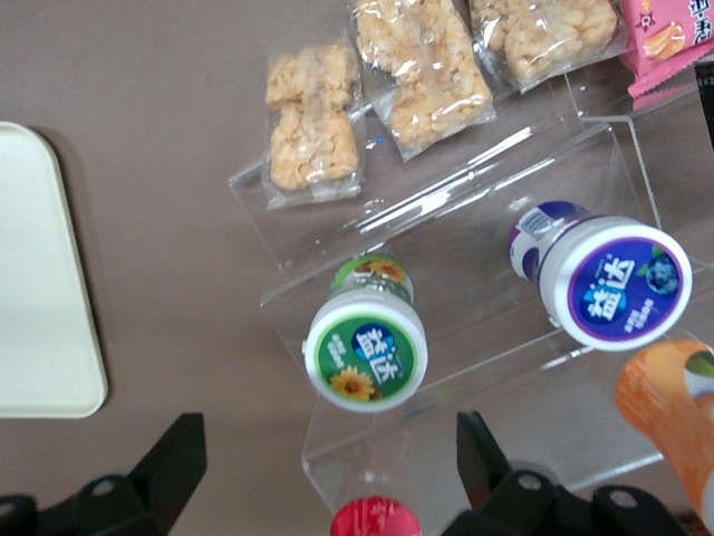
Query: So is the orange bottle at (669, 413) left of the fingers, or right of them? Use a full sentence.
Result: Relative to the end effector, the orange bottle at (669, 413) falls on the right.
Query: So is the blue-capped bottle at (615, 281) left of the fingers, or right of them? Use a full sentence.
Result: Relative to the end effector, the blue-capped bottle at (615, 281) falls on the right.
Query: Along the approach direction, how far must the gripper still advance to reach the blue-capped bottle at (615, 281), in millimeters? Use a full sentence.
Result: In the gripper's forward direction, the gap from the tips to the blue-capped bottle at (615, 281) measures 24 mm.
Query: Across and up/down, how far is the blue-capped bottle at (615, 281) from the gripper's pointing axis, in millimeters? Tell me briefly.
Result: Shift 112 mm right and 45 mm up.
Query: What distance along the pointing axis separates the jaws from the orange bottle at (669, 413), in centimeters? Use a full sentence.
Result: In the pointing direction, the distance still to close between the jaws and the orange bottle at (669, 413) is 1.4 cm.
